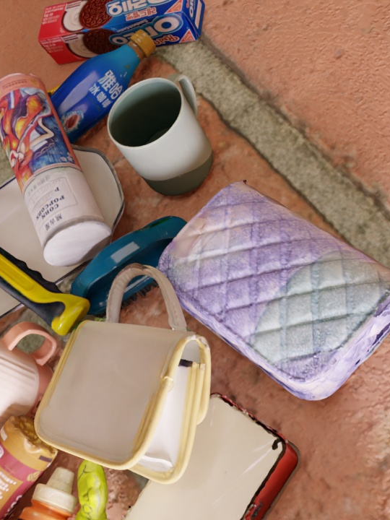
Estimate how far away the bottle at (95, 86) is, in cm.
79.6
